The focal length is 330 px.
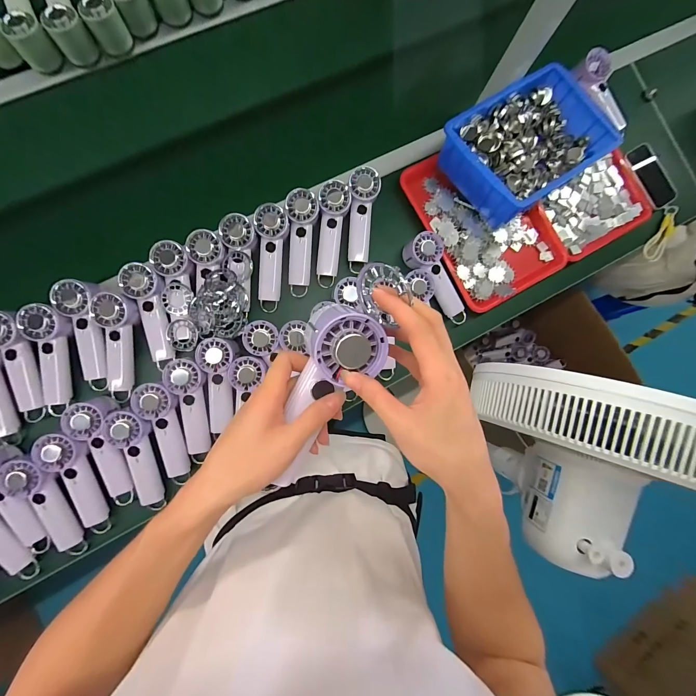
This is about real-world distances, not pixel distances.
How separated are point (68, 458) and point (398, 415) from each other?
604 millimetres

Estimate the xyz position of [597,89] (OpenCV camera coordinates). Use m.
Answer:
(0.552, -0.573, 0.721)

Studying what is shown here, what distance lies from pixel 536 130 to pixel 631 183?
286 mm

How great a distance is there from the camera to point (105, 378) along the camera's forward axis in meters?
0.596

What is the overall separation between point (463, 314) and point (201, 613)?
607 millimetres

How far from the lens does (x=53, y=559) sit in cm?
57.4

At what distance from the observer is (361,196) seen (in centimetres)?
62.9

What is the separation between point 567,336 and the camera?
123.1 cm

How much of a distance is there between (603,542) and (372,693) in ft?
1.176

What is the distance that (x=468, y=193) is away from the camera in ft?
2.126

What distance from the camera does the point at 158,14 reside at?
0.663 m

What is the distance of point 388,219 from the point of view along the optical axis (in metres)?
0.684

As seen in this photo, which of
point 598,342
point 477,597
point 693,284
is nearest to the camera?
point 477,597

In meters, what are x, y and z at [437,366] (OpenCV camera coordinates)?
(0.064, 0.014, 0.233)

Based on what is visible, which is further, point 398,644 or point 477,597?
point 477,597

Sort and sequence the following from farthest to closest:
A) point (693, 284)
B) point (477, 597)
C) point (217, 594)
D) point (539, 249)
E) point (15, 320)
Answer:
point (693, 284) → point (539, 249) → point (15, 320) → point (477, 597) → point (217, 594)

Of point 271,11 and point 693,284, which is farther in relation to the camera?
point 693,284

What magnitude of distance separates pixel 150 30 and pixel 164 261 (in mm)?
517

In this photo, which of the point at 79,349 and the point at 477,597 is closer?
the point at 477,597

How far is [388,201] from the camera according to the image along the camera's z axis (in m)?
0.682

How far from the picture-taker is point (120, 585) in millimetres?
250

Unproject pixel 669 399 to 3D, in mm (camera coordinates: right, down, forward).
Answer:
(288, 46, 291)

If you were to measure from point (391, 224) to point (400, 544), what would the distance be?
579 mm
